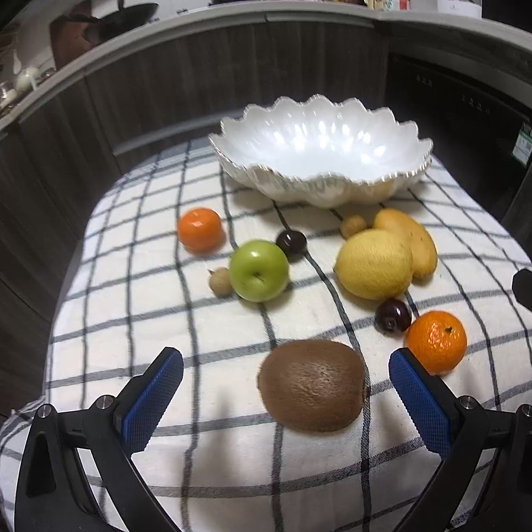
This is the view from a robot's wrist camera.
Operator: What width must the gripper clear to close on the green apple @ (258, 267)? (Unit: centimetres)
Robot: 4.4 centimetres
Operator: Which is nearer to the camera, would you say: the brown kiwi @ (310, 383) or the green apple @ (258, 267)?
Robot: The brown kiwi
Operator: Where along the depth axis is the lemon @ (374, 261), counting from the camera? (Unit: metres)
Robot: 0.168 metres
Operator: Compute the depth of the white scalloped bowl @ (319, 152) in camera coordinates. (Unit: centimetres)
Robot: 35.5 centimetres
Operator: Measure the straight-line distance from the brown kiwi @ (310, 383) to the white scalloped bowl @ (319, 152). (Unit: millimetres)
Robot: 345 millimetres
